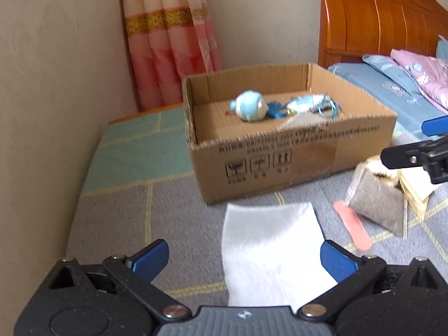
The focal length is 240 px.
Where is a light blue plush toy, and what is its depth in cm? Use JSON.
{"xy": [251, 107], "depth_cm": 32.6}
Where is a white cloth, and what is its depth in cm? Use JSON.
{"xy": [272, 245], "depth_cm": 21.1}
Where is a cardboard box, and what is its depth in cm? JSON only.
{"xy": [237, 158], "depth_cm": 22.3}
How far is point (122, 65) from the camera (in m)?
0.59
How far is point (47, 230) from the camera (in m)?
0.20
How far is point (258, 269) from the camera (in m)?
0.19
